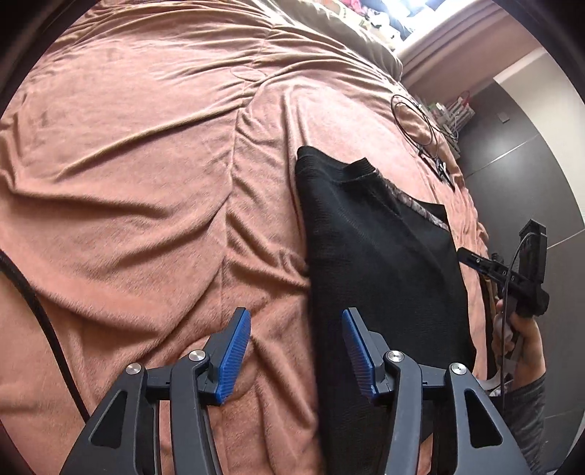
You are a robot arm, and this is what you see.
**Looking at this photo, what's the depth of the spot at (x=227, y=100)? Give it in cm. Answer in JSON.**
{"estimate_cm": 20.9}

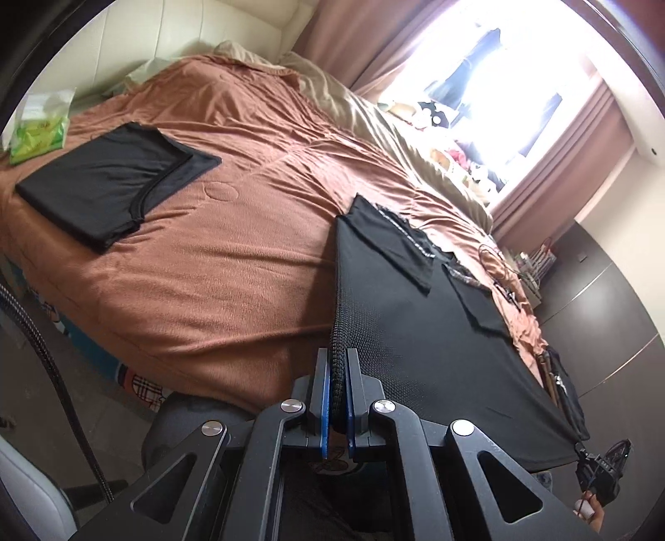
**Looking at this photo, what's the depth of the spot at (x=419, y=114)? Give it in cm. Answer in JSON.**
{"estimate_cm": 140.1}

